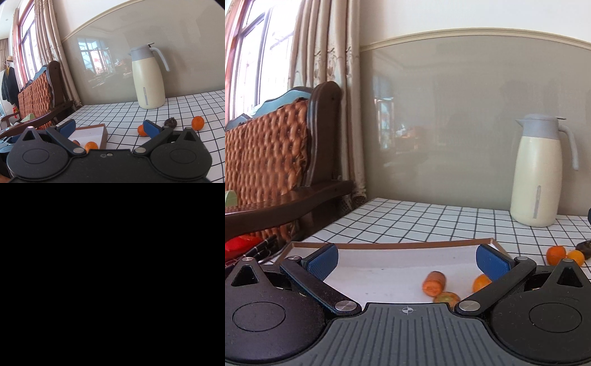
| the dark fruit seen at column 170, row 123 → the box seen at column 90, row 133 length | 27.7 cm. |
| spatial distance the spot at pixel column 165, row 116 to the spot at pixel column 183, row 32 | 41.9 cm. |
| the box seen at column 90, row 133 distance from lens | 36.4 cm. |
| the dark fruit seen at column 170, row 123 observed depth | 27.2 cm. |
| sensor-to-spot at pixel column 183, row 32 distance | 35.4 cm. |
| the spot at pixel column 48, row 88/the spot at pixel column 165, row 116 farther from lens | The spot at pixel column 48, row 88. |
